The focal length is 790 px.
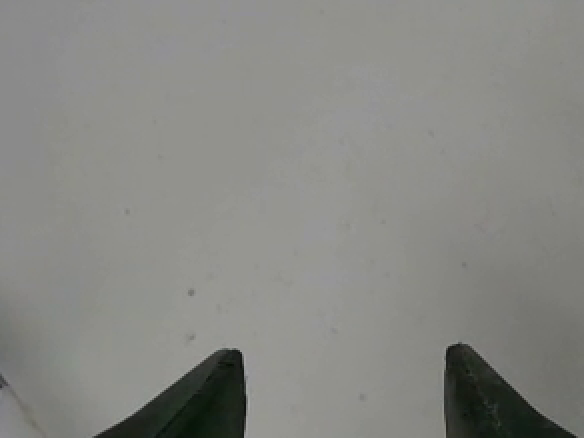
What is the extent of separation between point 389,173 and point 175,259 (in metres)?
0.17

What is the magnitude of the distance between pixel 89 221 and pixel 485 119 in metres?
0.30

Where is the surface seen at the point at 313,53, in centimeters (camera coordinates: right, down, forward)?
(1.0, -7.6, 36.9)

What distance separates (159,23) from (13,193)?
0.21 m

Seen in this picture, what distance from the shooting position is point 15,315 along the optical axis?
0.61 metres

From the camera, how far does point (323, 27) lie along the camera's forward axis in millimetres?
363

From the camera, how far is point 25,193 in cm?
57.3

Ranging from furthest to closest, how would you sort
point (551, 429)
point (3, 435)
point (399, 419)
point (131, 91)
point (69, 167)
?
point (3, 435) > point (69, 167) > point (131, 91) > point (399, 419) > point (551, 429)

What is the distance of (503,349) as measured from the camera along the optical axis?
31.5 centimetres

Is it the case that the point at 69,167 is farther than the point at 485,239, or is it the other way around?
the point at 69,167

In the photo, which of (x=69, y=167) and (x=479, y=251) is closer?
(x=479, y=251)

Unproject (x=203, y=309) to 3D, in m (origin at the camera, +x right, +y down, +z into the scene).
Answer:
(-0.049, 0.051, 0.449)

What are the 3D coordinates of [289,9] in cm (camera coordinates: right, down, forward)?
(-0.1, -9.8, 37.6)

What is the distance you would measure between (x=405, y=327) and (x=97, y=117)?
251 mm

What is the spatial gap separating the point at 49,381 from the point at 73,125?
192 millimetres

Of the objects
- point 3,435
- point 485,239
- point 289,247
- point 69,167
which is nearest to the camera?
point 485,239

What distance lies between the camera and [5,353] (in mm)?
628

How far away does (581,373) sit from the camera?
0.29 meters

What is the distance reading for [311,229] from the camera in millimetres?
383

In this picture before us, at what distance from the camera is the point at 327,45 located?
0.36m

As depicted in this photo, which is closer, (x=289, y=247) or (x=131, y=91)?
(x=289, y=247)

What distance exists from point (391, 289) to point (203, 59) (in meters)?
0.16

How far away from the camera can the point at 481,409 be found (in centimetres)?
10.8
